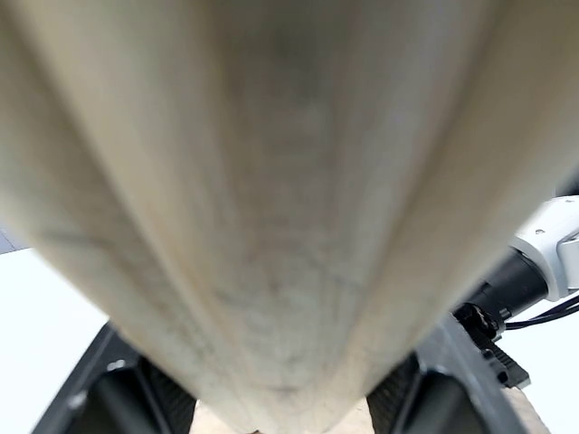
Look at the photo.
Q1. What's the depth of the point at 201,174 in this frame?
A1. 4.0 centimeters or so.

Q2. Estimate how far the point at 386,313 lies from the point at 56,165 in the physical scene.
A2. Estimated: 6.0 centimeters.

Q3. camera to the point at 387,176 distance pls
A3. 4.1 centimeters or so.

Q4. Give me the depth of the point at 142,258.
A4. Roughly 4.7 centimeters.

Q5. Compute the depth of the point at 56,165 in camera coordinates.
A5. Somewhere near 4.0 centimeters.

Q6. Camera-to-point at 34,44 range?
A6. Roughly 3.7 centimeters.

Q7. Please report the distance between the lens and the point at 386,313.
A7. Roughly 5.3 centimeters.

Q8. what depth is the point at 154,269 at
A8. Around 4.8 centimeters.

